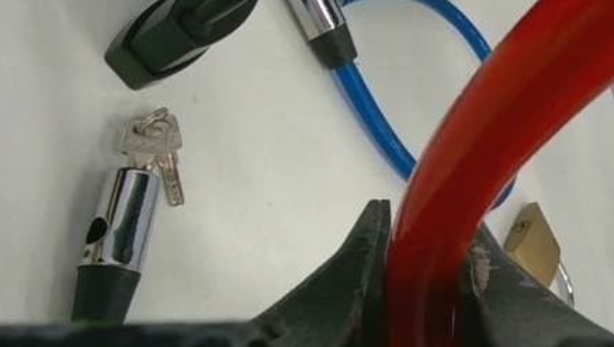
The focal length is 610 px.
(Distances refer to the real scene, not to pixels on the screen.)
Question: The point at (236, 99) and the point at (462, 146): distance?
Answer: 248 millimetres

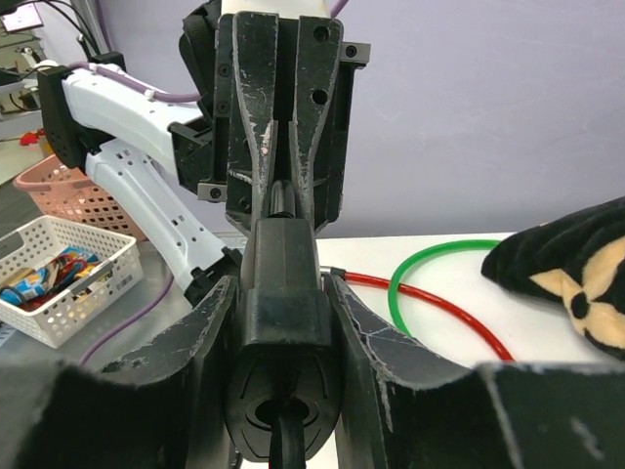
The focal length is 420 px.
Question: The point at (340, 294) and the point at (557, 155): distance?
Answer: 675 millimetres

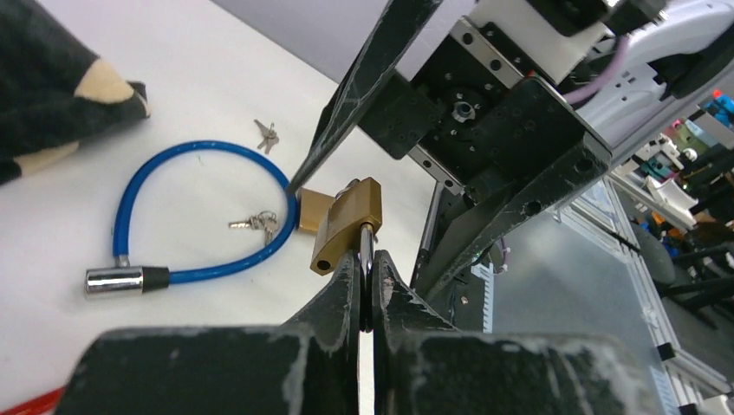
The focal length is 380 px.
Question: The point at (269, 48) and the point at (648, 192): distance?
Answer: 1282 millimetres

